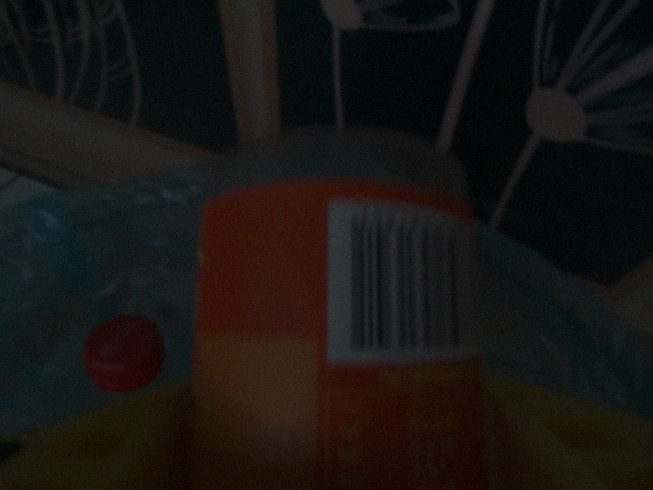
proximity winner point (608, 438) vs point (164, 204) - Point (608, 438).
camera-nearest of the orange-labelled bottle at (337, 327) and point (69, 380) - The orange-labelled bottle at (337, 327).
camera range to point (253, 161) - 73 mm.
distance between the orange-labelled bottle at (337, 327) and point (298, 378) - 10 mm.
